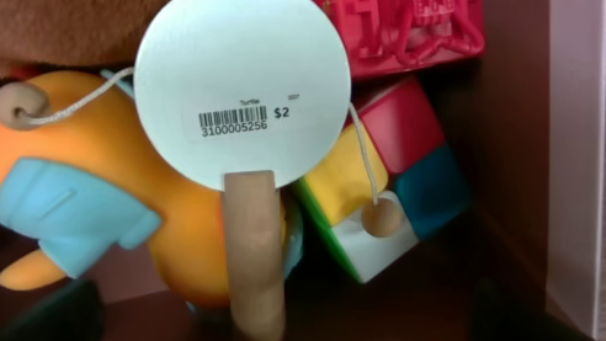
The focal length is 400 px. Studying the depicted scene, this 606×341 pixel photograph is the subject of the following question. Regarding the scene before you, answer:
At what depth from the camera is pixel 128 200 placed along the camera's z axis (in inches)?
4.19

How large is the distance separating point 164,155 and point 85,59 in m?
0.031

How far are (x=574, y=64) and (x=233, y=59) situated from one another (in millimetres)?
82

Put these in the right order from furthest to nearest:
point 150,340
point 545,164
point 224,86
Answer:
1. point 150,340
2. point 545,164
3. point 224,86

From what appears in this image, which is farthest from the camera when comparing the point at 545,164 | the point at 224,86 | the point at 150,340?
the point at 150,340

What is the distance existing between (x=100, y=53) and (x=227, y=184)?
0.043 meters

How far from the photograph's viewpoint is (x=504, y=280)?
134mm

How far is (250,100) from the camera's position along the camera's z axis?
93 millimetres

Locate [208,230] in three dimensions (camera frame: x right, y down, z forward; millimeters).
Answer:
(-27, 17, 115)

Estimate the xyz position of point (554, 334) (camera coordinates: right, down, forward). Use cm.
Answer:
(4.2, 2.8, 6.9)

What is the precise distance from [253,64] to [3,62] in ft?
0.212

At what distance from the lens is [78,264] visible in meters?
0.107

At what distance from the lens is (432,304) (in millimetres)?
132

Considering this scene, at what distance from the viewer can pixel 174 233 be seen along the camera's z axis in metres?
0.115

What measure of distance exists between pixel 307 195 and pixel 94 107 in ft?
0.212

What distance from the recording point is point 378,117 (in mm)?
123

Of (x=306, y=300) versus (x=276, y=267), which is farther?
(x=306, y=300)

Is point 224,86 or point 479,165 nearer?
point 224,86

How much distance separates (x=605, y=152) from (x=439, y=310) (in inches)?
6.77

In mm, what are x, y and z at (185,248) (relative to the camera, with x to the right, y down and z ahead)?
(-34, 23, 116)

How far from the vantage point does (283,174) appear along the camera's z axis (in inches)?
3.91

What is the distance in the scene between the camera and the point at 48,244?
10.3cm

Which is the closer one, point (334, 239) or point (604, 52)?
point (604, 52)
